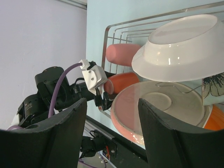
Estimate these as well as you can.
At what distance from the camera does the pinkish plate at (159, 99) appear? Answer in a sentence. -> The pinkish plate at (159, 99) sits about 30.2 centimeters away.
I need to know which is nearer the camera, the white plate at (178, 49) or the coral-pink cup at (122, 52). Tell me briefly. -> The white plate, it seems.
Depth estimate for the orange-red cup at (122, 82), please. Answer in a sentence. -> It's about 38.0 centimeters away.
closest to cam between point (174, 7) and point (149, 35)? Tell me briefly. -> Going with point (149, 35).
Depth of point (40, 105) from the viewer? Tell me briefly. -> Somewhere near 34.4 centimeters.
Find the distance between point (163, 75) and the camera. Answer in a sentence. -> I'd estimate 21.6 centimeters.
